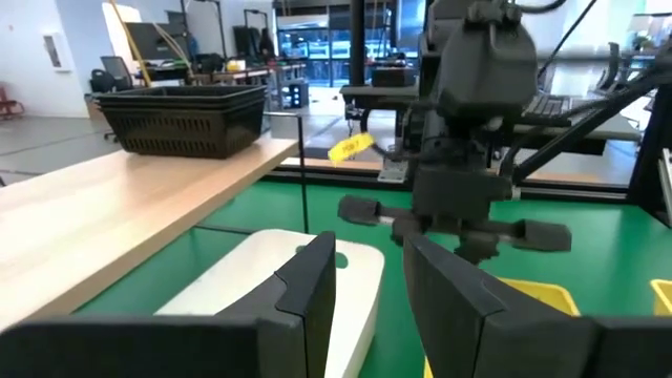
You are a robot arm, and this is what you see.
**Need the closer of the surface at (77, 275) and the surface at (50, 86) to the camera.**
The surface at (77, 275)

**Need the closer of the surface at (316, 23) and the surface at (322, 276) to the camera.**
The surface at (322, 276)

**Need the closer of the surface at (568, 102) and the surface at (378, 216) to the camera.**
The surface at (378, 216)

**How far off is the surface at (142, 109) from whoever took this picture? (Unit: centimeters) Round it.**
About 35 cm

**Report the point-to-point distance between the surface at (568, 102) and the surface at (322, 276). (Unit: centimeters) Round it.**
About 124 cm

